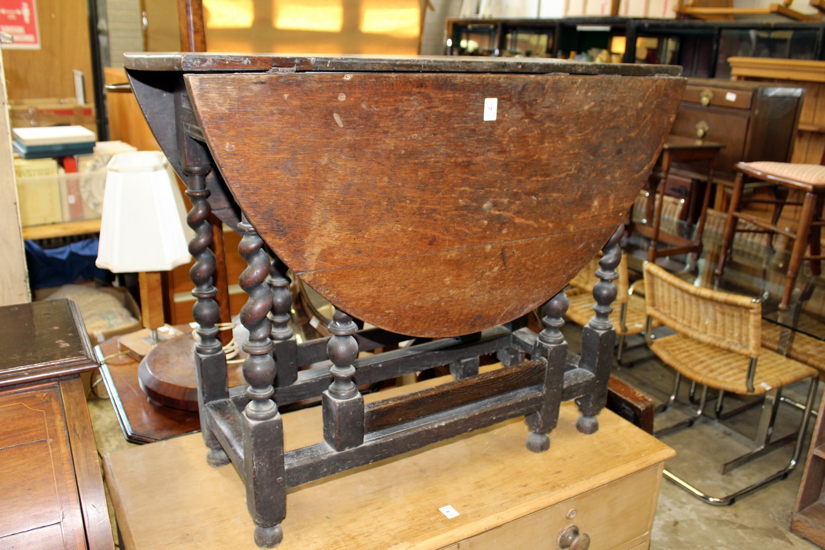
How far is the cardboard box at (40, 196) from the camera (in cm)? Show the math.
Opposite edges: (35, 159), (42, 224)
True span ≈ 24.5 cm
Span in the image = √((42 - 35)² + (224 - 159)²) = 65 px
Focal length ≈ 670 px
Depth = focal length · true span / span in the image = 670 · 24.5 / 65 = 252.5 cm
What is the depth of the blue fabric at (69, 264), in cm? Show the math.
Opposite edges: (29, 282), (114, 274)
True span ≈ 36.5 cm
Span in the image = √((114 - 29)² + (282 - 274)²) = 85 px
Depth = focal length · true span / span in the image = 670 · 36.5 / 85 = 287.7 cm
